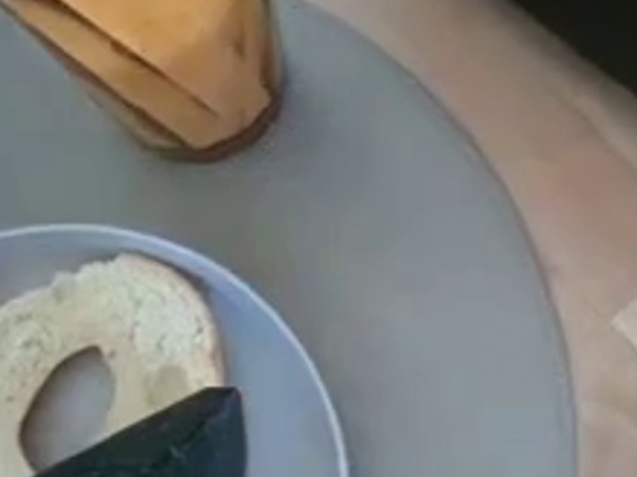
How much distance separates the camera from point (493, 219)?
12.93 inches

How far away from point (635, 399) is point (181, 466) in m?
0.242

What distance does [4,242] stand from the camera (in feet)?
1.095

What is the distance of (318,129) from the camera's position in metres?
0.351

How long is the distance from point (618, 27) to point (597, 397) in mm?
122

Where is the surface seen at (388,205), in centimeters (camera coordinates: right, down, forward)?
(2.6, -1.2, 33.7)

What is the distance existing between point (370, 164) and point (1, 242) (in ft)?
0.411

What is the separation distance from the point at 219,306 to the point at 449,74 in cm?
12.1

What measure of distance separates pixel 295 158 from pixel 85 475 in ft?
0.881

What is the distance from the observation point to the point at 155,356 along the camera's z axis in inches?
12.26

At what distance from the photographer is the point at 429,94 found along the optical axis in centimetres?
35.0

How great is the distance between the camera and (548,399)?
0.303 m

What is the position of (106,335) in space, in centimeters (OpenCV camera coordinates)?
(-6.6, 3.2, 31.9)

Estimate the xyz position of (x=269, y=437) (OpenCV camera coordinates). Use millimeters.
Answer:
(-15, 64, 308)

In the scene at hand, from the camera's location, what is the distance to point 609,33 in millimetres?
311

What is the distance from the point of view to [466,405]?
0.306 m

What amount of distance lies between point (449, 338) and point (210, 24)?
0.124 metres

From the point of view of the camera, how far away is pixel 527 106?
0.345m
